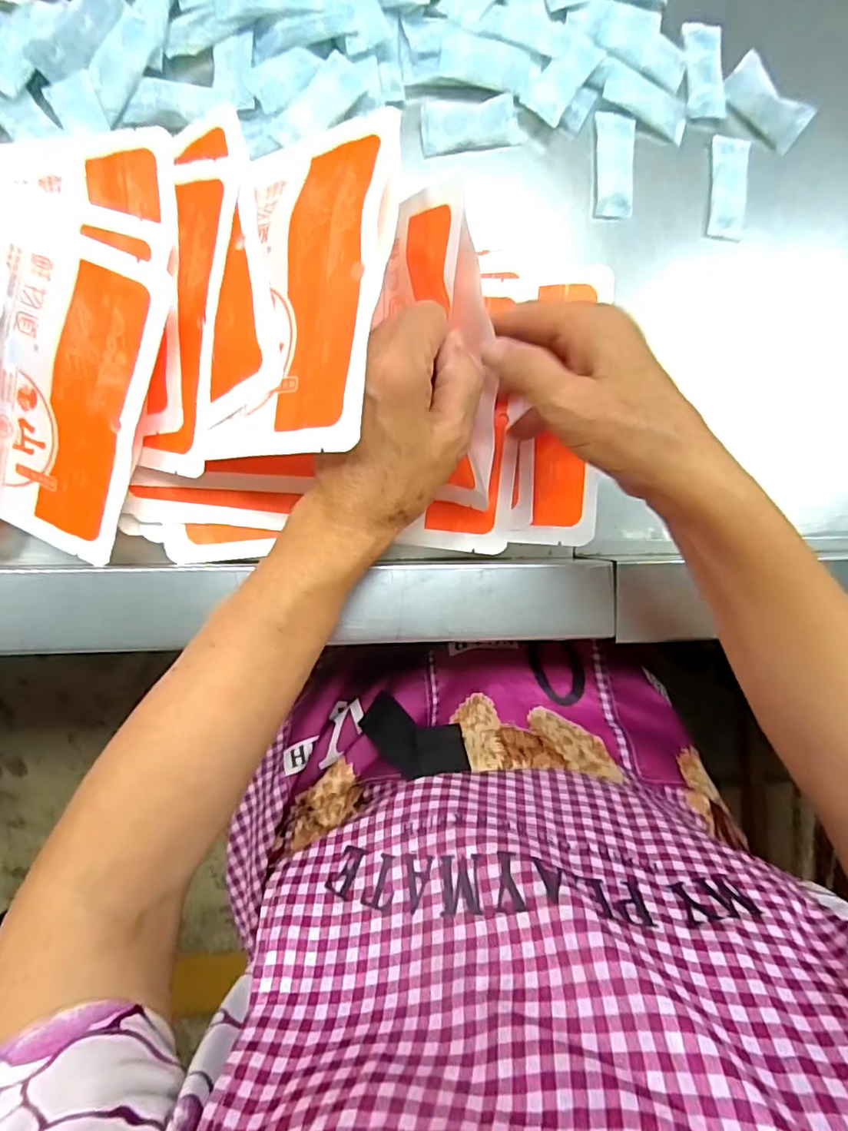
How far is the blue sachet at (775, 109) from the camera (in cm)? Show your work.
Endpoints: (732, 71), (799, 136)
Physical size ≈ 6.8 cm
Size in the image = sqrt((799 - 732)^2 + (136 - 71)^2) = 93 px
Focal length ≈ 560 px
Distance = focal length * physical size / size in the image = 560 * 6.8 / 93 = 40.9 cm
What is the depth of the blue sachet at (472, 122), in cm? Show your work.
Endpoints: (419, 129), (517, 116)
Physical size ≈ 6.6 cm
Size in the image = sqrt((517 - 419)^2 + (129 - 116)^2) = 99 px
Distance = focal length * physical size / size in the image = 560 * 6.6 / 99 = 37.3 cm
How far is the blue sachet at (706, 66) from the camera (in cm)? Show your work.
Endpoints: (700, 23), (707, 122)
Physical size ≈ 7.1 cm
Size in the image = sqrt((707 - 700)^2 + (122 - 23)^2) = 99 px
Distance = focal length * physical size / size in the image = 560 * 7.1 / 99 = 40.2 cm
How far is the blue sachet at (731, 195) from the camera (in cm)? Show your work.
Endpoints: (731, 137), (723, 240)
Physical size ≈ 7.6 cm
Size in the image = sqrt((731 - 723)^2 + (240 - 137)^2) = 103 px
Distance = focal length * physical size / size in the image = 560 * 7.6 / 103 = 41.3 cm
